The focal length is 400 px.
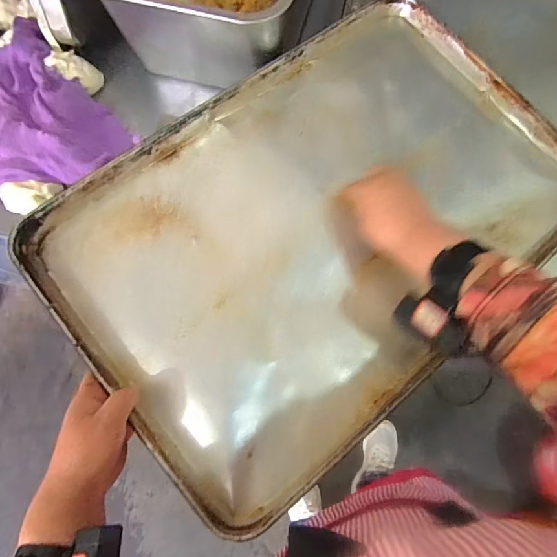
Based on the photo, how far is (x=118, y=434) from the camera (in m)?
0.376

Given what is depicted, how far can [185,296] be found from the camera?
1.493ft

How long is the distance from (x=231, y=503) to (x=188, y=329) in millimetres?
180

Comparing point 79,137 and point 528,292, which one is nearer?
point 528,292

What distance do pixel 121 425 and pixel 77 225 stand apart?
0.235m

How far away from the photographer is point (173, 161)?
1.667 ft

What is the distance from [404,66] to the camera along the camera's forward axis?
553mm

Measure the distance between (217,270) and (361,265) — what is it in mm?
166

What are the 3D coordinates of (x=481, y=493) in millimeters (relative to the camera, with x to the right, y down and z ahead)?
(628, 662, 1151)

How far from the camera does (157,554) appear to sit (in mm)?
1186

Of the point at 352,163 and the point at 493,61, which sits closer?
the point at 352,163

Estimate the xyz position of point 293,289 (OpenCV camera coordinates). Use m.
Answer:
(0.020, 0.013, 0.456)

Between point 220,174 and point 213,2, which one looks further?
point 213,2

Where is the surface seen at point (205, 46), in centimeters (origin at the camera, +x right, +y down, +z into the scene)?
(-9.4, -31.0, 56.3)

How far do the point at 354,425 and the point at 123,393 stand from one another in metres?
0.232

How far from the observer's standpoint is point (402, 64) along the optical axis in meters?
0.555

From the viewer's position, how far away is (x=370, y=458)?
1.115 meters

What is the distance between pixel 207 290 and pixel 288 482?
0.219 metres

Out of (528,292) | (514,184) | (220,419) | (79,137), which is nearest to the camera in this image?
(528,292)

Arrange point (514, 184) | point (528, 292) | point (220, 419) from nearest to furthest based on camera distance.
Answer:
point (528, 292) < point (220, 419) < point (514, 184)

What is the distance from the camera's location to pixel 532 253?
1.518ft

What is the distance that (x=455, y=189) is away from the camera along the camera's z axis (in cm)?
49.3

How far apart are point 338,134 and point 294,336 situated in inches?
10.44
